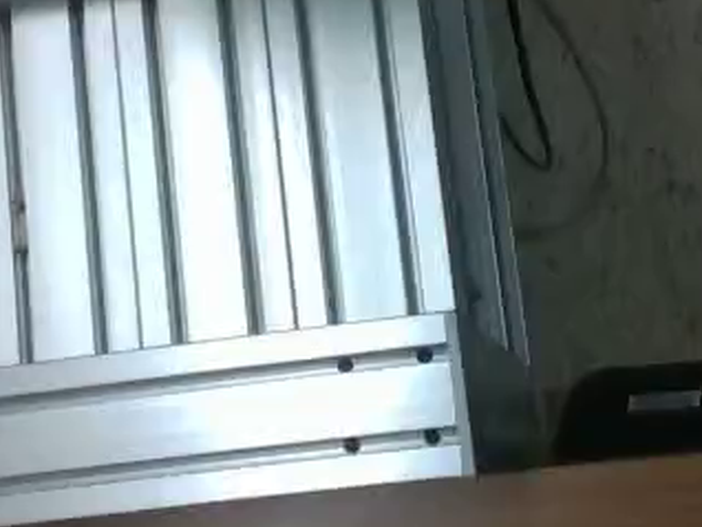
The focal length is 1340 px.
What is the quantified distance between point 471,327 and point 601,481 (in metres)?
0.08

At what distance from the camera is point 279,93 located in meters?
0.51

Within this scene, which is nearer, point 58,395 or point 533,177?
point 58,395

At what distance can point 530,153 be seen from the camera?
1328mm

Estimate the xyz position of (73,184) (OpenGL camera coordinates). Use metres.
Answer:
(-0.107, 0.031, -0.522)

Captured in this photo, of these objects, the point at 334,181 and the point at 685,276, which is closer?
the point at 334,181

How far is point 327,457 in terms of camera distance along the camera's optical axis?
0.49m

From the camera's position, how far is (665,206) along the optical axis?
1.30m

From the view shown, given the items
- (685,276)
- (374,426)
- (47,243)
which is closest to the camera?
(374,426)

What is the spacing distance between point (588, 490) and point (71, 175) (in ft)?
0.78

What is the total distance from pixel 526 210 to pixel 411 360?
0.84 metres

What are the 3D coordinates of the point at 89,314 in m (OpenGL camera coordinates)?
(-0.099, -0.019, -0.515)

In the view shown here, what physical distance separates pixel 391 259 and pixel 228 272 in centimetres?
6.2

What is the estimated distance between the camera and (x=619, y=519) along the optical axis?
1.755ft

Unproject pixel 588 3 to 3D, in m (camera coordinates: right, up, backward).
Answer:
(0.236, 0.259, -1.331)

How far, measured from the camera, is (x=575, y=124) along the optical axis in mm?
1319

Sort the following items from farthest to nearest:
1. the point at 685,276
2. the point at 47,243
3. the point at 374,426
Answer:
1. the point at 685,276
2. the point at 47,243
3. the point at 374,426

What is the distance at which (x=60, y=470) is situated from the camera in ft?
1.68

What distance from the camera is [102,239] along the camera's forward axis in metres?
0.52

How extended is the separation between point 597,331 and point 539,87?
0.25m

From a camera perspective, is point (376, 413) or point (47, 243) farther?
point (47, 243)

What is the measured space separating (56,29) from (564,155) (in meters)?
0.85

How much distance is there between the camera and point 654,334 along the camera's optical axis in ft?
4.22
